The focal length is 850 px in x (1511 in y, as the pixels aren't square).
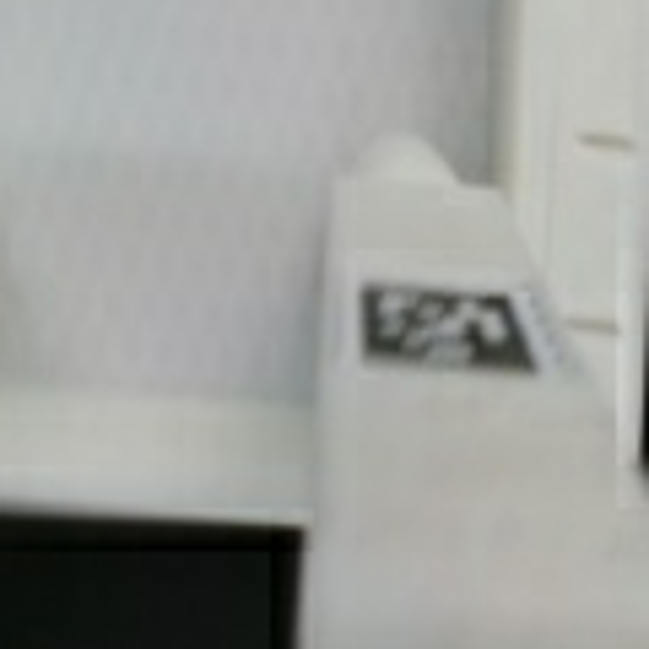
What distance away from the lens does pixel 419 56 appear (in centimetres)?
18.4

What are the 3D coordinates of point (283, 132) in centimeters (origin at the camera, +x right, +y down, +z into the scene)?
(-0.9, -2.3, 18.6)

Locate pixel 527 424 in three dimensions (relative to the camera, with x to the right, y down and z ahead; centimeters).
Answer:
(2.3, 0.6, 9.5)

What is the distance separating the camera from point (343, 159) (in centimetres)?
18.7

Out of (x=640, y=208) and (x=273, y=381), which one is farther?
(x=273, y=381)

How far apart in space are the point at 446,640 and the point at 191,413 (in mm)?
119

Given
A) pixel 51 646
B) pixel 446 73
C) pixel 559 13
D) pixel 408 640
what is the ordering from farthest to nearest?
pixel 51 646 → pixel 446 73 → pixel 559 13 → pixel 408 640

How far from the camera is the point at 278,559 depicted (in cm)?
20.1

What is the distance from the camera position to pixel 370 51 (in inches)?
7.24

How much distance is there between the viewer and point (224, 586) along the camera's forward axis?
7.95 inches

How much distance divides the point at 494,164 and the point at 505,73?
1.2cm

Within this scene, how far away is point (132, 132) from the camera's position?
187 millimetres

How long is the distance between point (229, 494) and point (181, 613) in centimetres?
4.1

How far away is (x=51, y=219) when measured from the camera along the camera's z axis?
18.9 centimetres

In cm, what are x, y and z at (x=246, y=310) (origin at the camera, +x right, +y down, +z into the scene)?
(-1.7, -0.2, 19.1)

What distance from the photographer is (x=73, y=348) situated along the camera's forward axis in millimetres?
193

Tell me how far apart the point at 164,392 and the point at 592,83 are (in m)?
0.099

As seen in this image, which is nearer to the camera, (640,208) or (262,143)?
(640,208)

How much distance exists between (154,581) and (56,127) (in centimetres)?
6.1

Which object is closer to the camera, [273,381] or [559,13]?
[559,13]

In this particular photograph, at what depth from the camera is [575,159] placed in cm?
15.9

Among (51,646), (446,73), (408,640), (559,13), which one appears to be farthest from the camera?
(51,646)
